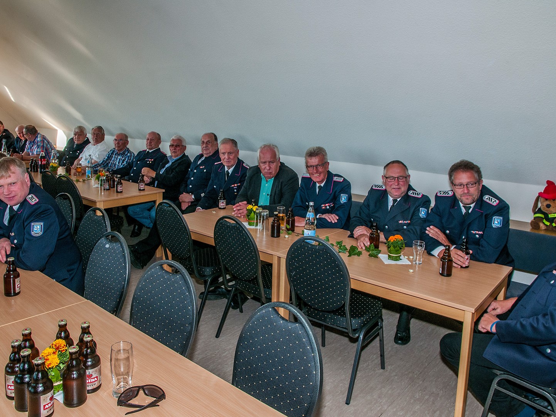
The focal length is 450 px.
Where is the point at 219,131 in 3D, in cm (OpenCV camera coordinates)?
(-79, -106, 610)

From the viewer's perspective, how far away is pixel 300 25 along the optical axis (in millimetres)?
3687

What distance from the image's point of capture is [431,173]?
4649mm

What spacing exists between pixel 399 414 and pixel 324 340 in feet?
2.64

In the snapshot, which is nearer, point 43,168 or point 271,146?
point 271,146

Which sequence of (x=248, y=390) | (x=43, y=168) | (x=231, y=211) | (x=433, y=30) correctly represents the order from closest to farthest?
(x=248, y=390)
(x=433, y=30)
(x=231, y=211)
(x=43, y=168)

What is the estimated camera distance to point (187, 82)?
5452mm

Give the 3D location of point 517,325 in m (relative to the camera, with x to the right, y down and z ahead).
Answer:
(1.09, 0.53, 2.07)

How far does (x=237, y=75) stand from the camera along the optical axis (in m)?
4.77

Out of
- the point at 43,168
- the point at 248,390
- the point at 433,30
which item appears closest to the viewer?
the point at 248,390

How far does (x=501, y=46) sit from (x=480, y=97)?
1.75ft

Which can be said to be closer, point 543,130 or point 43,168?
point 543,130

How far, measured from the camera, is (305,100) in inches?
179

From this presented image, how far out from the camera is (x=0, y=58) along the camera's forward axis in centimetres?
854

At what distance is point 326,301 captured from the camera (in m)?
2.58

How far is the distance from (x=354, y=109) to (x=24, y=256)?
306 cm

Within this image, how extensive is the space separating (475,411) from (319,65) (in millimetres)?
2889

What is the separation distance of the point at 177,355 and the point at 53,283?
1024 millimetres

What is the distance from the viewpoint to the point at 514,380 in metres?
2.07

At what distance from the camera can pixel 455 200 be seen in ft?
10.9

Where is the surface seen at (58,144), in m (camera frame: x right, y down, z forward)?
(-5.12, -1.49, 10.29)

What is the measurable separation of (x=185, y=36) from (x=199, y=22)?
38cm

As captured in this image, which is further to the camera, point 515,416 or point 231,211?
point 231,211
